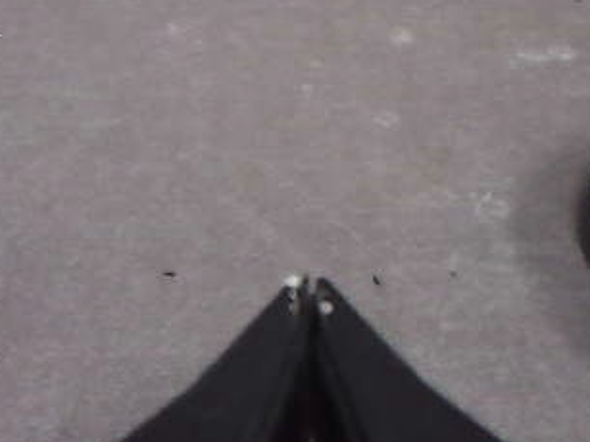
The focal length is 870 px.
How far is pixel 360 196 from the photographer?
353 millimetres

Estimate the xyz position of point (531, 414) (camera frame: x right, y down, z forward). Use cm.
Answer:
(7.2, 5.8, 27.3)

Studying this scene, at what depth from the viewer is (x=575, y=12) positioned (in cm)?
51.1

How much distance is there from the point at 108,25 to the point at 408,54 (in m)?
0.160

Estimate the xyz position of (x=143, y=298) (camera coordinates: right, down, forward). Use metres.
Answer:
(-0.051, 0.026, 0.300)

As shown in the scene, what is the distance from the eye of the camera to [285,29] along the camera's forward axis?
47.0 cm

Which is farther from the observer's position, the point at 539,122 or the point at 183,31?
the point at 183,31

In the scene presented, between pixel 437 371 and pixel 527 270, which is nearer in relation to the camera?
pixel 437 371

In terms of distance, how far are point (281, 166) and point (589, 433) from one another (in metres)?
0.160

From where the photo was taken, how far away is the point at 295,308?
120 millimetres

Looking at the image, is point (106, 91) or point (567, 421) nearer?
point (567, 421)

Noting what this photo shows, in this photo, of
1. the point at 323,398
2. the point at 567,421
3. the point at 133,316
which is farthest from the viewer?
the point at 133,316

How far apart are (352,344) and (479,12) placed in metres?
0.429

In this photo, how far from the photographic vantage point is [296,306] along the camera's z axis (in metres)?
0.120

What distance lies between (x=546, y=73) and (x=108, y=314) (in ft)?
0.885

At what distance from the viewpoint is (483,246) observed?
33.4cm

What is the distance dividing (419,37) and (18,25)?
214 millimetres

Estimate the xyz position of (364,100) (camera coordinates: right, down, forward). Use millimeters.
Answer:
(33, -58, 415)

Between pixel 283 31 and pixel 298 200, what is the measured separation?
0.152m

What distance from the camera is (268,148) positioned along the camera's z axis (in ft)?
1.233

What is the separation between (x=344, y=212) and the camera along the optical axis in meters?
0.345

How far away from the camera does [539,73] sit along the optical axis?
0.448 m

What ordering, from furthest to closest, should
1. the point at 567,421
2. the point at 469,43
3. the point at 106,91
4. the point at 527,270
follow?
the point at 469,43 > the point at 106,91 > the point at 527,270 > the point at 567,421
